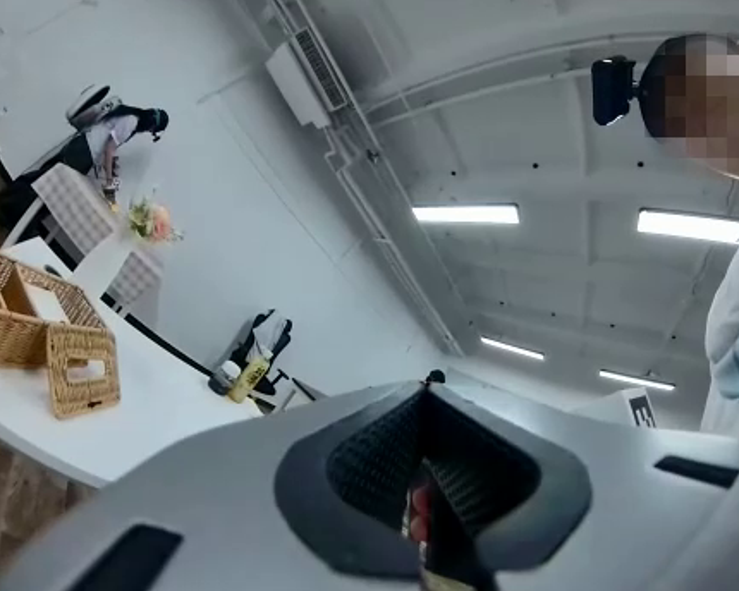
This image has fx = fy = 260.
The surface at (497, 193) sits 2.7 m from the camera.
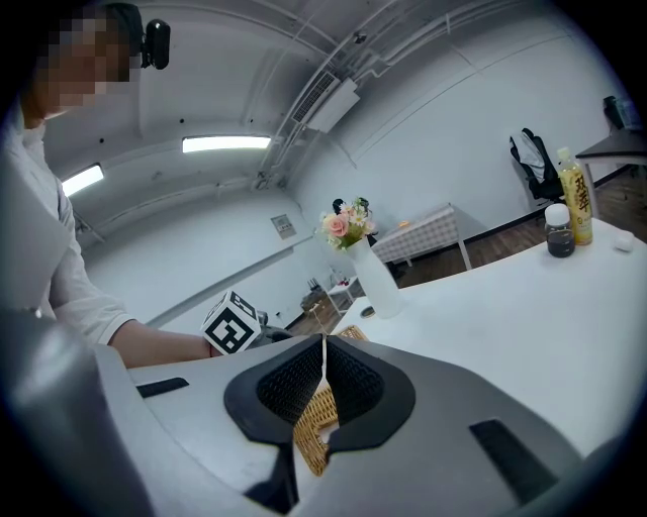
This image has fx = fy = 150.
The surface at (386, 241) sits 1.6 m from the camera.
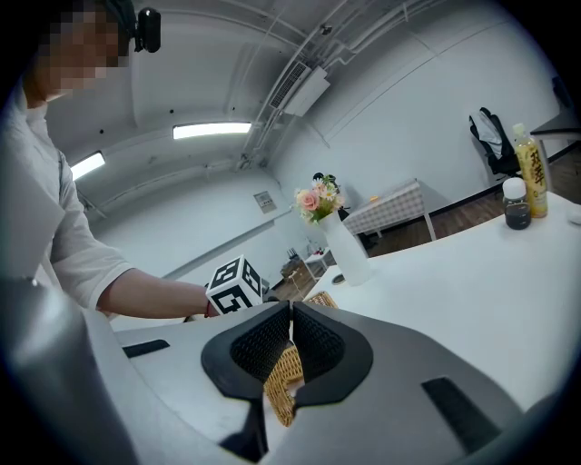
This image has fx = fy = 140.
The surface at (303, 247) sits 3.7 m from the camera.
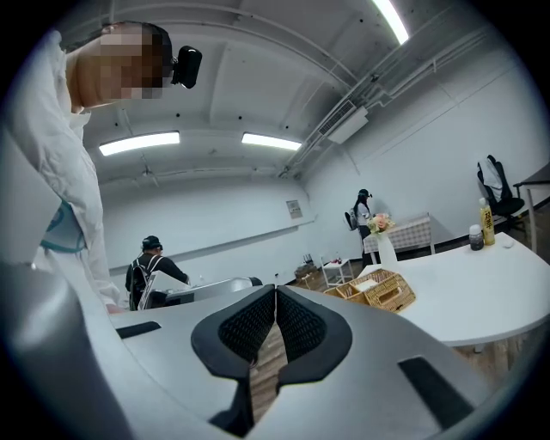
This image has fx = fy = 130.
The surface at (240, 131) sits 2.1 m from the camera.
